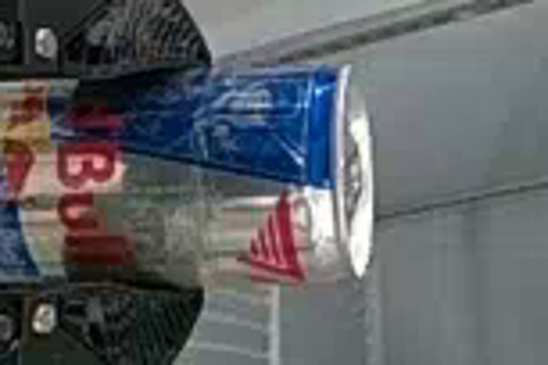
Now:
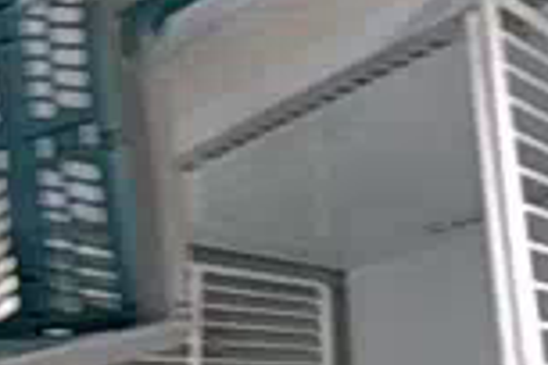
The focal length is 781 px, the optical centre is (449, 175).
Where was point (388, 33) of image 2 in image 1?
hidden
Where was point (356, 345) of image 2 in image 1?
out of view
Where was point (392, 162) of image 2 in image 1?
hidden
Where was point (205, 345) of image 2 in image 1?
out of view
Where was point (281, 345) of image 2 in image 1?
out of view
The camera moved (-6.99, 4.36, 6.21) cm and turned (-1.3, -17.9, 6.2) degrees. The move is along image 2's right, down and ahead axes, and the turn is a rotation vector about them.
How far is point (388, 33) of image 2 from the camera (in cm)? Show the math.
In image 1: hidden, so can't triangulate
Depth by eye ≈ 40.3 cm
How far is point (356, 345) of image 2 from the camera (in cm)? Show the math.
In image 1: out of view, so can't triangulate
Depth by eye ≈ 82.5 cm
